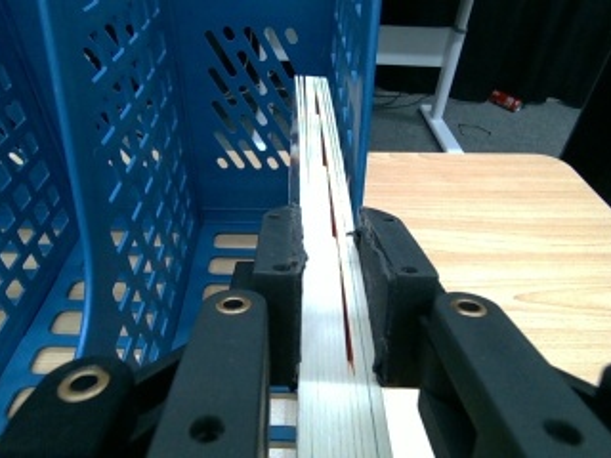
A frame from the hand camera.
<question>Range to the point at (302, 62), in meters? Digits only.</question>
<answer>0.223</answer>
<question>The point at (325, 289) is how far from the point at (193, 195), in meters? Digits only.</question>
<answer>0.192</answer>
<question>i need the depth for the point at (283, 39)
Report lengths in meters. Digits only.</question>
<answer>0.215</answer>
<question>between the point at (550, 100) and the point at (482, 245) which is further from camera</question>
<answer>point at (550, 100)</answer>
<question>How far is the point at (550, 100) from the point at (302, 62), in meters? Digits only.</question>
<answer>2.119</answer>
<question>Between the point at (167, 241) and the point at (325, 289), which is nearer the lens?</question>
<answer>point at (325, 289)</answer>
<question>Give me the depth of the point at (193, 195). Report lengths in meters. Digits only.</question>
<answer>0.265</answer>
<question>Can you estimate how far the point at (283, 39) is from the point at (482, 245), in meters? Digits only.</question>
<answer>0.194</answer>
